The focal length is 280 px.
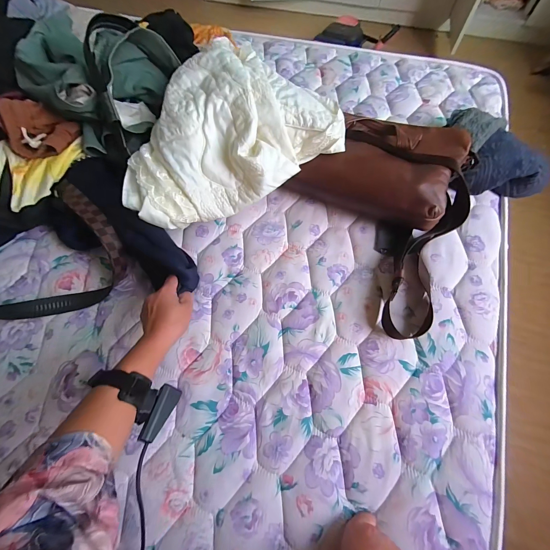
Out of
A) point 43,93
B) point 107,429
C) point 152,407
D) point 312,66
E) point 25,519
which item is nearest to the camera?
point 25,519

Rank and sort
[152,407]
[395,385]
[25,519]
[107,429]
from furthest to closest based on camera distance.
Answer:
1. [395,385]
2. [152,407]
3. [107,429]
4. [25,519]

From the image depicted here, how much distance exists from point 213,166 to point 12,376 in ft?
1.63

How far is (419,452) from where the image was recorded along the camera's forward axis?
0.41m

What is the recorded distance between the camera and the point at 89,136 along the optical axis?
1.771 ft

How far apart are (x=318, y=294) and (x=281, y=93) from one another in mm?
372

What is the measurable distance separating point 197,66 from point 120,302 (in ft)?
1.47

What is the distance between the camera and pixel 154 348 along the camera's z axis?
372 millimetres

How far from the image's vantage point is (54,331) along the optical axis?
49.6cm

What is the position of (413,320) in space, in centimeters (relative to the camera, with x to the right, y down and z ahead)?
(24.8, 8.2, 49.4)

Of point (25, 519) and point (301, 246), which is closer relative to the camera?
point (25, 519)

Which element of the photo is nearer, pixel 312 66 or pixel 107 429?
pixel 107 429

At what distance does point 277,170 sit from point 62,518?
1.632 ft

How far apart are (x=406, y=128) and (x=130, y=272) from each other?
2.138 feet

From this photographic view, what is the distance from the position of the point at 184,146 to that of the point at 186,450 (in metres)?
0.49

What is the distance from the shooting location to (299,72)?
2.573 ft

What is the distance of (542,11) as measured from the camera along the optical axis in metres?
1.34

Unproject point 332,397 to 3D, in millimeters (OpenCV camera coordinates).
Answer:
(93, 197, 443)

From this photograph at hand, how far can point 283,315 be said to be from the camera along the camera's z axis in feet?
1.64

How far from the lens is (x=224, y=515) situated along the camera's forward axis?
390 mm

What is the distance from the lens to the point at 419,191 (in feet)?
1.52

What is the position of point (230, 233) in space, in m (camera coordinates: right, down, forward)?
(-0.093, -0.087, 0.572)

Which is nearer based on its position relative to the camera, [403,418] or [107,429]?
[107,429]
